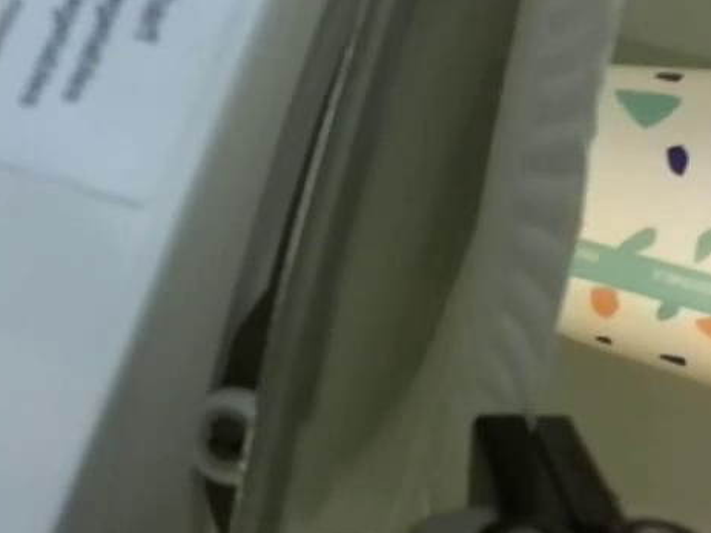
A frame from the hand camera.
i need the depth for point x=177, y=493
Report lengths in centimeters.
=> 14.5 cm
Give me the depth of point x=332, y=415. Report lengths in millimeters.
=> 168 mm
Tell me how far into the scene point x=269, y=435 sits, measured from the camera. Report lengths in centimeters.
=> 15.8 cm
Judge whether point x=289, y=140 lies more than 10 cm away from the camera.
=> yes
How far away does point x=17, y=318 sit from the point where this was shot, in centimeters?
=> 11.0 cm
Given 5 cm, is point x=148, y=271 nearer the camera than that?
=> no
